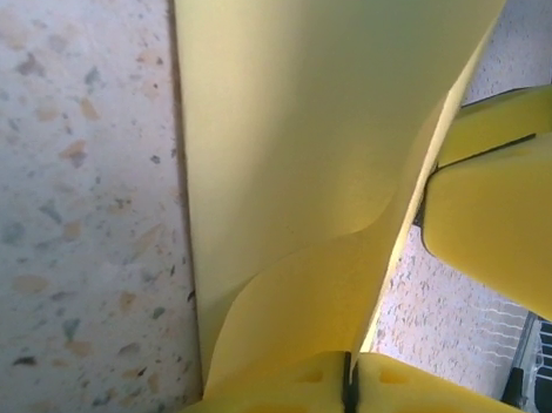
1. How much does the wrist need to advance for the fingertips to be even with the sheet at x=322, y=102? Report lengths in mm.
10 mm forward.
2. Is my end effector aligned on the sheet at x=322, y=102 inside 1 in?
no
